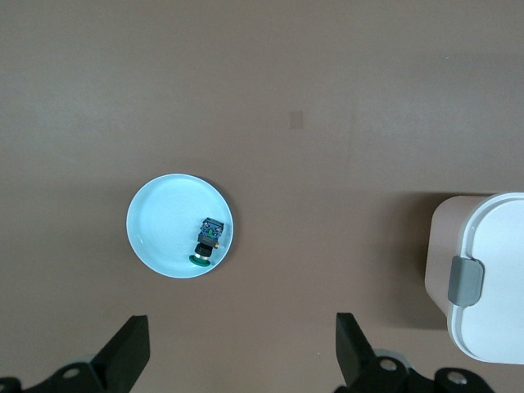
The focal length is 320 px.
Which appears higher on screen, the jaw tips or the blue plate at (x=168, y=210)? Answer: the blue plate at (x=168, y=210)
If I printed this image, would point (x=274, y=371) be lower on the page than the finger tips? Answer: yes
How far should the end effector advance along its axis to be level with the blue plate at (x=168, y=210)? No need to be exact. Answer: 39 centimeters
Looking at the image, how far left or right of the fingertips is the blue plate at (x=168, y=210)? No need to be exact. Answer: 16 centimeters left
